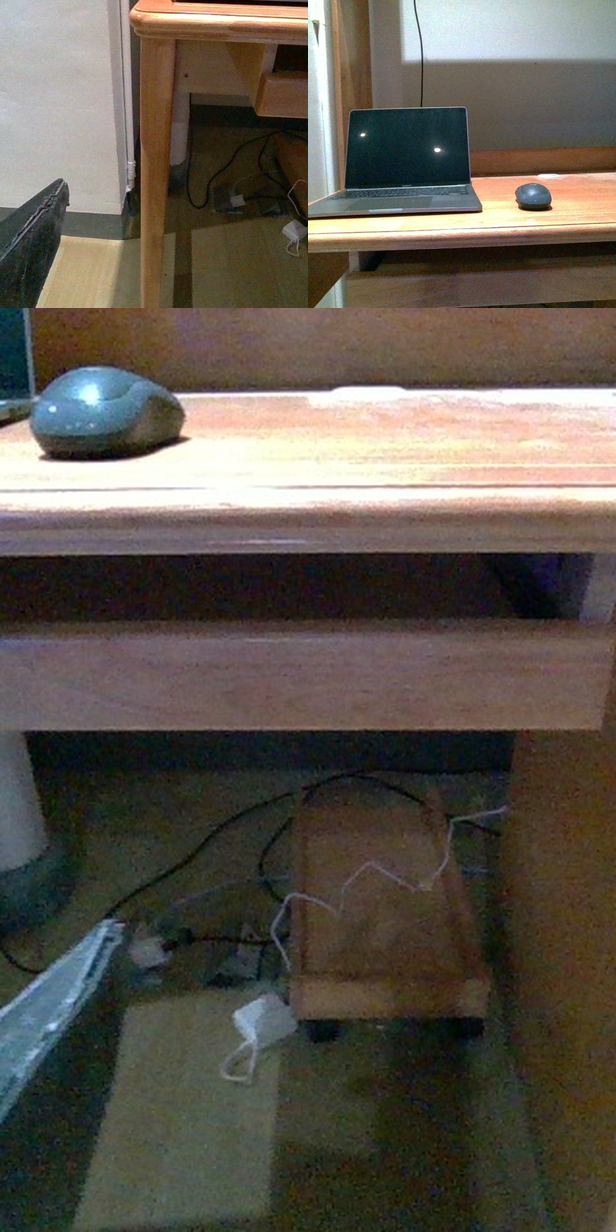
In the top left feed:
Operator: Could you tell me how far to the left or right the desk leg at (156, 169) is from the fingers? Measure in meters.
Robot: left 0.016
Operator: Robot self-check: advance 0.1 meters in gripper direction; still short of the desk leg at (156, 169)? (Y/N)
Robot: Y
